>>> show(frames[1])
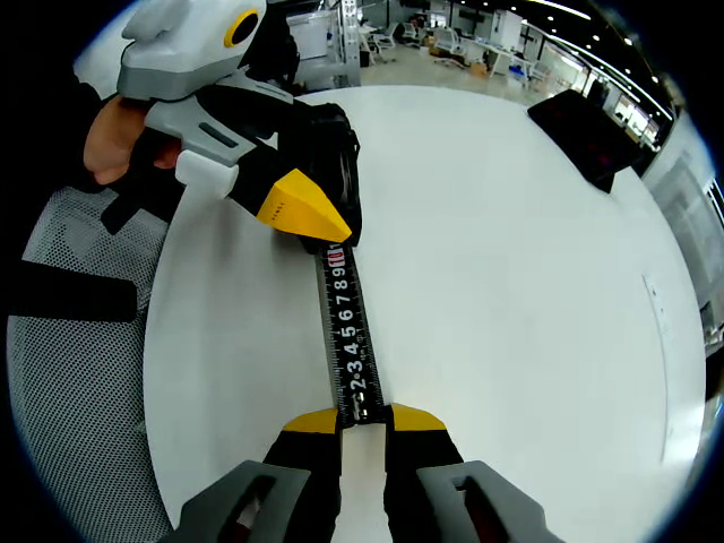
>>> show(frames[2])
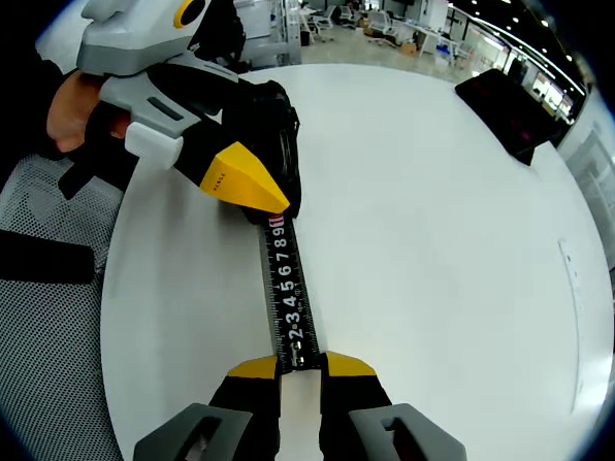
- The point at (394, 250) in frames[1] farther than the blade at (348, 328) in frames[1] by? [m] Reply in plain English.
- Relative to the blade at (348, 328) in frames[1], the point at (394, 250) in frames[1] is further back by 0.040m.
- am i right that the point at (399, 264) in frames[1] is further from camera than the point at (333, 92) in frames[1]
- No.
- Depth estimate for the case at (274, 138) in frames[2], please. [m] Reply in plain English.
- Relative to the camera, the case at (274, 138) in frames[2] sits at a depth of 0.131m.
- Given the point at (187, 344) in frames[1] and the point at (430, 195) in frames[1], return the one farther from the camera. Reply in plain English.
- Checking the point at (187, 344) in frames[1] against the point at (430, 195) in frames[1], the farther from the camera turns out to be the point at (430, 195) in frames[1].
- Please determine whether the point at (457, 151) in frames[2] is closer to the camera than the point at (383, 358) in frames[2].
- No.
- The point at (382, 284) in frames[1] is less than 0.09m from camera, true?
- No.
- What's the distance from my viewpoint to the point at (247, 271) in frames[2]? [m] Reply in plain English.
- The point at (247, 271) in frames[2] appears at a camera distance of 0.145m.
